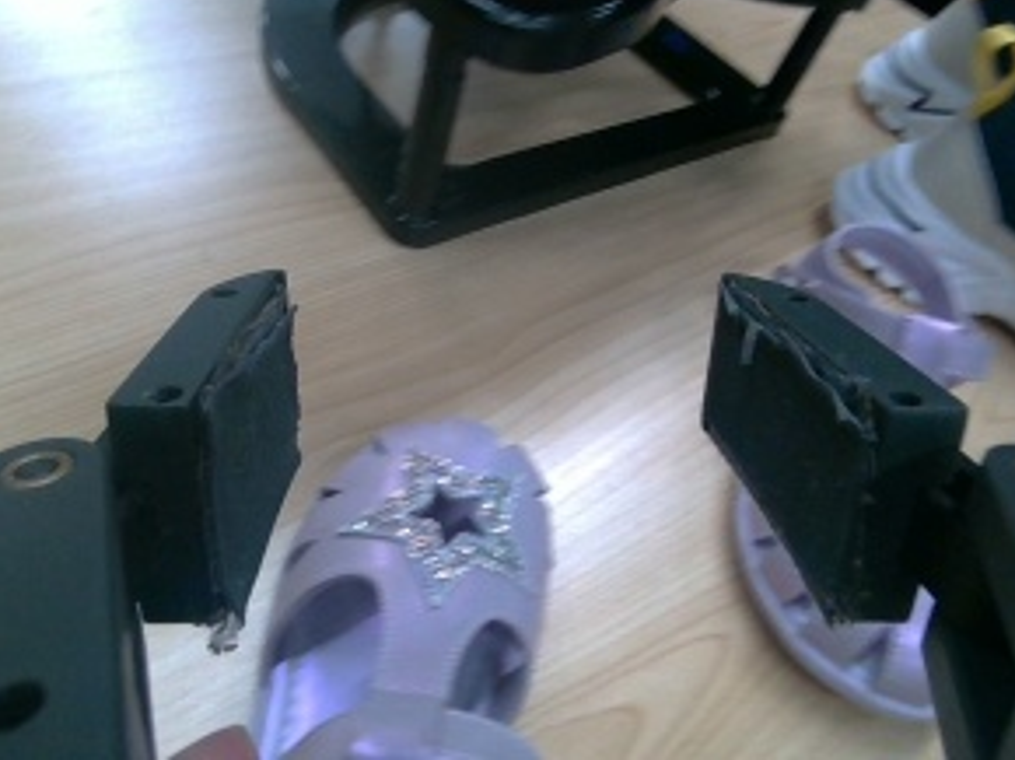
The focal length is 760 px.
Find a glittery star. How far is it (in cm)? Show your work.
Position in the image: (495, 516)
Edges: (401, 488), (513, 578)
Span in the image = √((513 − 401)² + (578 − 488)²) = 144 px
Physical span ≈ 3.5 cm
Distance = focal length × physical span / span in the image = 760 × 3.5 / 144 = 18.5 cm
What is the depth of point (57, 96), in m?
0.326
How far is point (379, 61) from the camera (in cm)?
39.2
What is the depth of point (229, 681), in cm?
19.6
